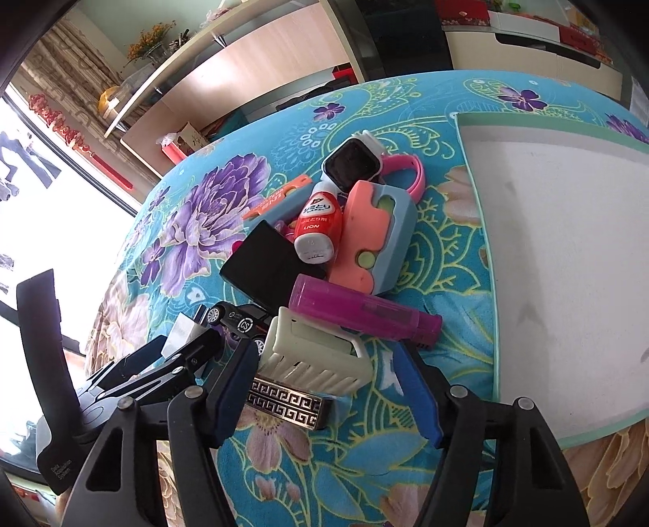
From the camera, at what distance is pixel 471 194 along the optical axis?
0.490 ft

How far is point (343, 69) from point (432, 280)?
4.557ft

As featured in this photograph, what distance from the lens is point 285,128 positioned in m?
0.29

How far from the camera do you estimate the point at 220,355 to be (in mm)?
175

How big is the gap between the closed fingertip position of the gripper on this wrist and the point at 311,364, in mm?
26

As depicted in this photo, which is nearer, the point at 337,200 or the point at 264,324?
the point at 264,324

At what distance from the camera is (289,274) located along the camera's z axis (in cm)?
13.9

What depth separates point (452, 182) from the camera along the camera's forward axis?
0.16 m

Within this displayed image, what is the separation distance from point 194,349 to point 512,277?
20.7 cm

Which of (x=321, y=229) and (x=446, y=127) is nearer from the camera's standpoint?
(x=321, y=229)

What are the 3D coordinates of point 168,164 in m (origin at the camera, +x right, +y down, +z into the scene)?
(-0.925, -0.683, 1.156)

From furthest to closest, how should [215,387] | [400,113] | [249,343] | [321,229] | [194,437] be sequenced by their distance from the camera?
[400,113]
[321,229]
[249,343]
[215,387]
[194,437]

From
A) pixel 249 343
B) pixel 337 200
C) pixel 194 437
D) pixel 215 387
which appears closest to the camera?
pixel 194 437

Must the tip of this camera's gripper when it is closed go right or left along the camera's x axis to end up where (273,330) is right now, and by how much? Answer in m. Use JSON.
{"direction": "left", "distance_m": 0.025}

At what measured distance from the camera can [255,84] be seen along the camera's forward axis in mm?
1047

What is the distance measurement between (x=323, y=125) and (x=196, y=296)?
9.21 inches

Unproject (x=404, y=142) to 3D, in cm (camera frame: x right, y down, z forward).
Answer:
(7.5, -12.5, 19.6)

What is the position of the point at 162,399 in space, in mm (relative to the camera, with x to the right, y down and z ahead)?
(-85, 63, 99)

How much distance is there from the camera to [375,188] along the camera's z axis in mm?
145

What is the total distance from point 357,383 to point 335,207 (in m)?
0.10

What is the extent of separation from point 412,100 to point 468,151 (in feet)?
0.36

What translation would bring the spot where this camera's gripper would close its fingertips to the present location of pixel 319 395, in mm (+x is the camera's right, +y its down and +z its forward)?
(-4, 31, 4)

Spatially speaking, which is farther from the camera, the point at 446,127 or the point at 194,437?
the point at 446,127

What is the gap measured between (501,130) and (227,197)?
11.74 inches

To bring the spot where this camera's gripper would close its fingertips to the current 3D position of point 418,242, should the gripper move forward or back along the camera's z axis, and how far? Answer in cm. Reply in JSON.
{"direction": "forward", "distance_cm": 2.4}

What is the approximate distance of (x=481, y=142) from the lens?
159 millimetres

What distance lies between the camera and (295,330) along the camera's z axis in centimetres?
11.1
